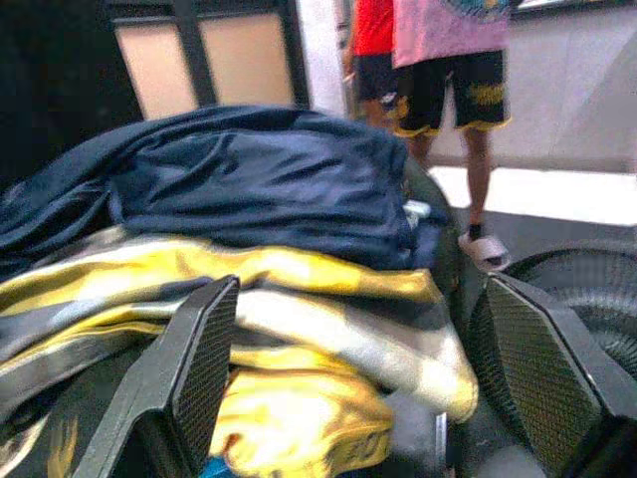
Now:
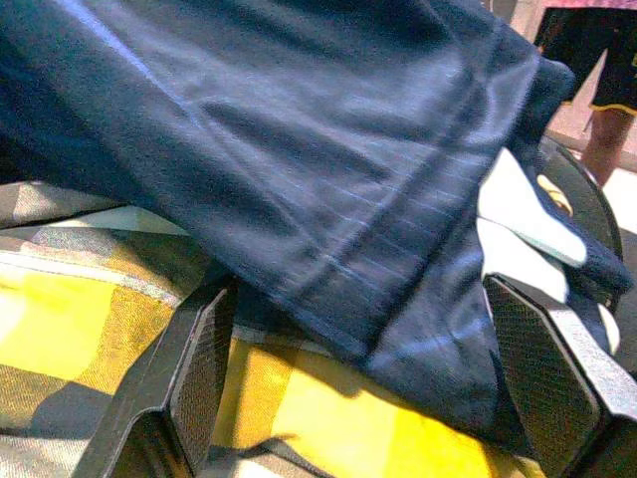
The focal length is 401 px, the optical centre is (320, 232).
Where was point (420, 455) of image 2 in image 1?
[321, 265]
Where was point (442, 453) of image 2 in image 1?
[331, 264]
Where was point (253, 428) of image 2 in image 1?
[252, 272]
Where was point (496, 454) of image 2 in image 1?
[355, 262]
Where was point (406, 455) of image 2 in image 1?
[315, 266]
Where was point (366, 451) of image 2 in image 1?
[299, 268]
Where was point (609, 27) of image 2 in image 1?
[443, 73]
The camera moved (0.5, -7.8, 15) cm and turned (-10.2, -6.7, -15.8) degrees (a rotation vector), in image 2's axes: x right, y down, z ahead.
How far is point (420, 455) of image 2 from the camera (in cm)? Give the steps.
Match in image 1: (321, 265)
Lens distortion: small
Corrected for the turn = (321, 265) rotated by (10.2, 6.7, 15.8) degrees = (368, 200)
Parallax in y = 200 - 455 = -255 px
Pixels from centre = 200 - 232 = -32 px
Depth = (focal length × move down - pixels from centre × move ahead) / parallax = (401 × (-7.8) - (-32) × 15) / (-255) = (-3127.8 - (-480)) / (-255) = -2647.8 / (-255) = 10.4 cm
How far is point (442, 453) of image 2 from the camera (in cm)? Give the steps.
Match in image 1: (331, 264)
Lens distortion: small
Corrected for the turn = (331, 264) rotated by (10.2, 6.7, 15.8) degrees = (378, 202)
Parallax in y = 202 - 453 = -251 px
Pixels from centre = 202 - 232 = -30 px
Depth = (focal length × move down - pixels from centre × move ahead) / parallax = (401 × (-7.8) - (-30) × 15) / (-251) = (-3127.8 - (-450)) / (-251) = -2677.8 / (-251) = 10.7 cm
